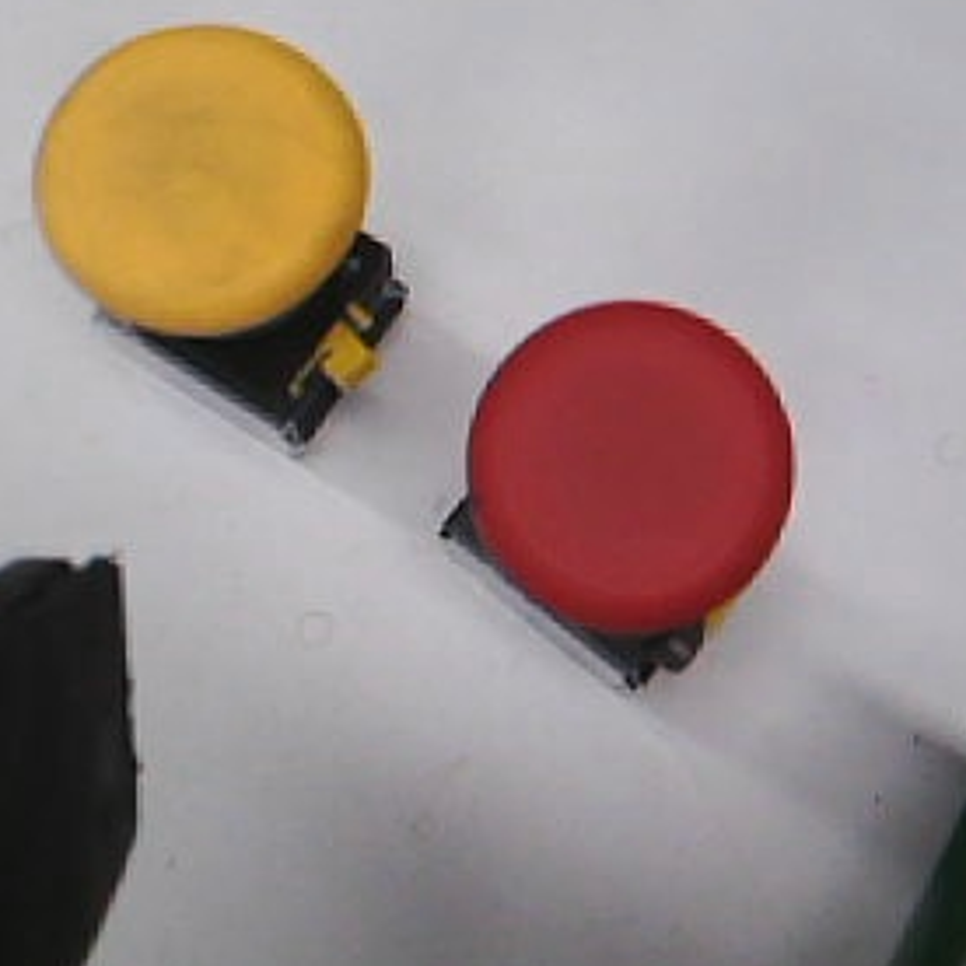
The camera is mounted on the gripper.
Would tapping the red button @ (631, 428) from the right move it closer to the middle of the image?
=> yes
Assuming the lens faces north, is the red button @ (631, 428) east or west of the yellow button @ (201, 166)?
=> east
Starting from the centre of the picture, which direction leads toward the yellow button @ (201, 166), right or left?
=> left
